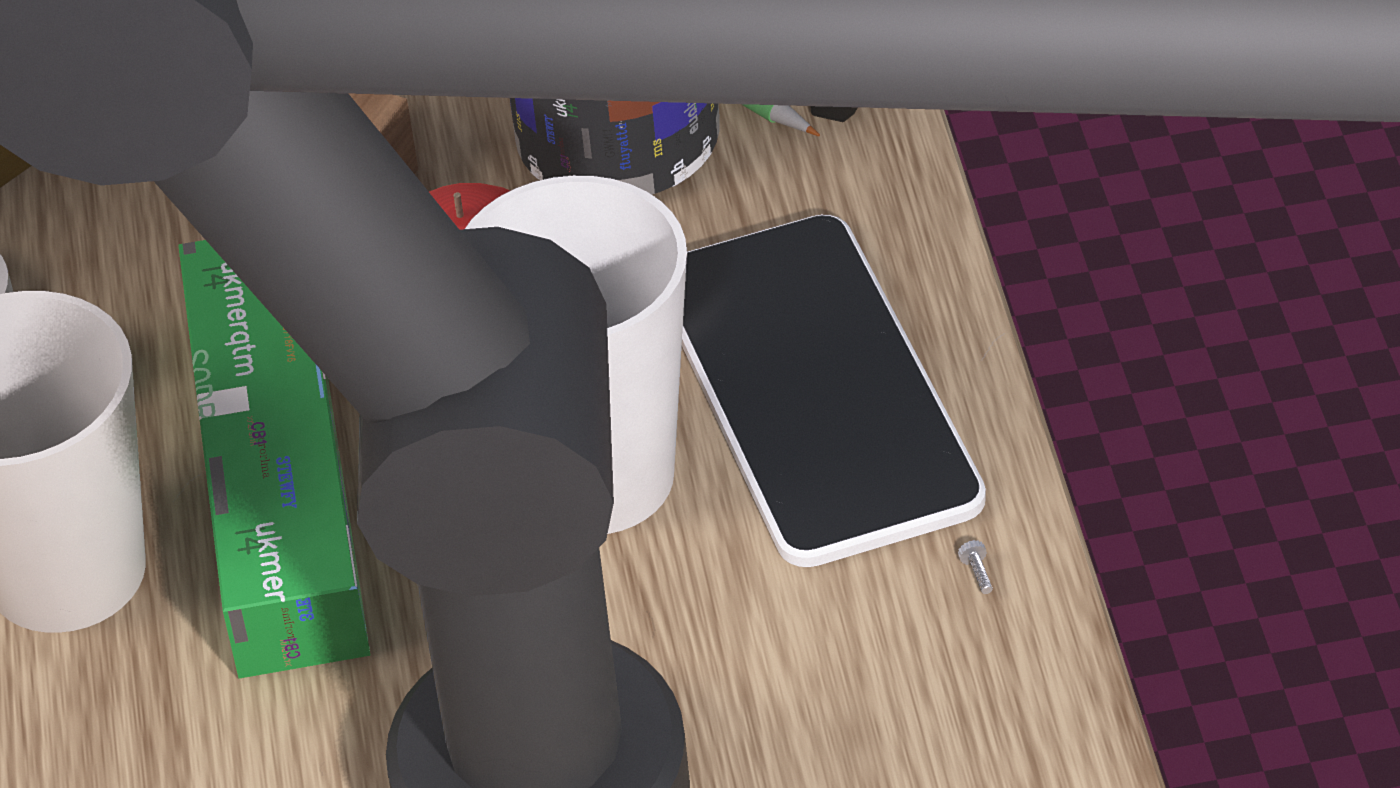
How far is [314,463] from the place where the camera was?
1372 mm

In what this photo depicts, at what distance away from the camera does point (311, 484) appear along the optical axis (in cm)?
136.5

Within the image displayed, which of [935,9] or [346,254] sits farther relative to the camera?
[346,254]

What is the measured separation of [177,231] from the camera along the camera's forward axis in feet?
4.947

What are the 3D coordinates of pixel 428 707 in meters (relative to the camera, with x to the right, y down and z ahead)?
(-0.089, 0.102, 1.298)

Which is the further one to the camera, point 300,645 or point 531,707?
point 300,645

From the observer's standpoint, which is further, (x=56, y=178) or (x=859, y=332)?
(x=56, y=178)

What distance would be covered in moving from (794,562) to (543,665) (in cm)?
17.5

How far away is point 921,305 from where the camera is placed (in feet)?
4.779

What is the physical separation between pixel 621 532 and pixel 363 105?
8.33 inches

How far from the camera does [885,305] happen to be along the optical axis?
1446 mm

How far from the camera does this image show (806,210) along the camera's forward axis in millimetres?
1494

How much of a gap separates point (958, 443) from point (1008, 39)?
1.287ft

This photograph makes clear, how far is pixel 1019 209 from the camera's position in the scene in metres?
2.659

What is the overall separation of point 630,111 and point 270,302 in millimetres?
378

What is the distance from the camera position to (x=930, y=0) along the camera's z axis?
3.344 ft

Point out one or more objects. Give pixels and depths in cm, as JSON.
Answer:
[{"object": "box", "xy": [270, 480], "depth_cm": 136.8}, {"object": "bolt", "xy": [974, 559], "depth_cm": 136.4}]

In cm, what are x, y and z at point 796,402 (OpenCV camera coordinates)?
(3.4, 0.3, 141.7)
